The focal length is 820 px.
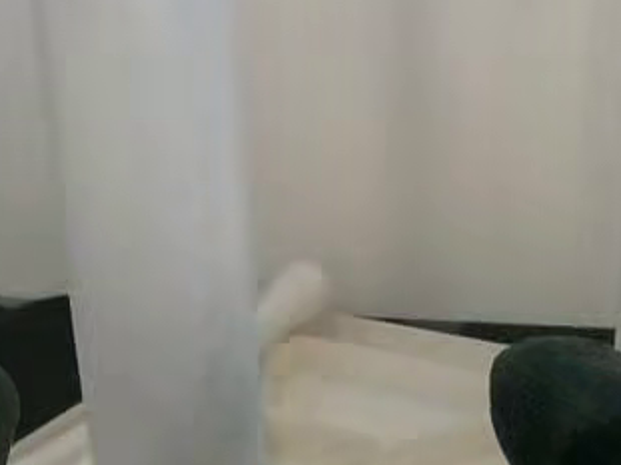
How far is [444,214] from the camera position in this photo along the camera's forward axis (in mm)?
822

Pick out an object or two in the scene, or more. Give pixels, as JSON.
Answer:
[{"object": "leg", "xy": [152, 300]}]

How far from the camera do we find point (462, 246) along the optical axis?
82.6 centimetres

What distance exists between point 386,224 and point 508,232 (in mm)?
113

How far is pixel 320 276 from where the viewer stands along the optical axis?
84.7 centimetres

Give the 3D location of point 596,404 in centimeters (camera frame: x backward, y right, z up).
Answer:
(-8.6, 2.8, -1.7)

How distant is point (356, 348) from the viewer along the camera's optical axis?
807 mm

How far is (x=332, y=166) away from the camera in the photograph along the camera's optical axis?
82.8 cm

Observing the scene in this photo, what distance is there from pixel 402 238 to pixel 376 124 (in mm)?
115

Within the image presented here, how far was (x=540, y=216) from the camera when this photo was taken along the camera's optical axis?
0.802 metres

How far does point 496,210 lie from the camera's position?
810 mm

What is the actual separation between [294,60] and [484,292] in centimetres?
28.9

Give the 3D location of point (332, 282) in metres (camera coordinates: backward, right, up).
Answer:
(-0.853, 0.019, -0.052)

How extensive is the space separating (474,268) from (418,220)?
2.79 inches

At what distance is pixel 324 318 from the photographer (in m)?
0.840
